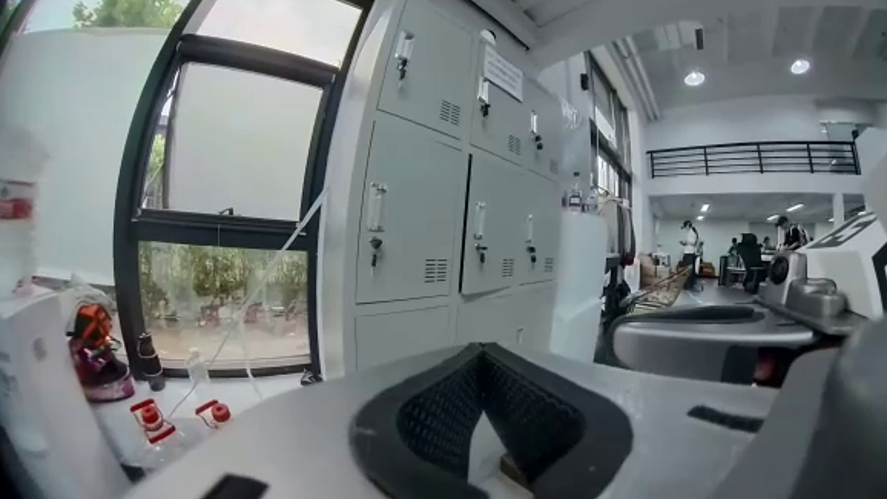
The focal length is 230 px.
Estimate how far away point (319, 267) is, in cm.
88.8
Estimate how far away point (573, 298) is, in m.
1.060
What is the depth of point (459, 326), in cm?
66.1
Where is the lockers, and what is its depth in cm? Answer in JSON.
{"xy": [422, 194], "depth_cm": 57.4}
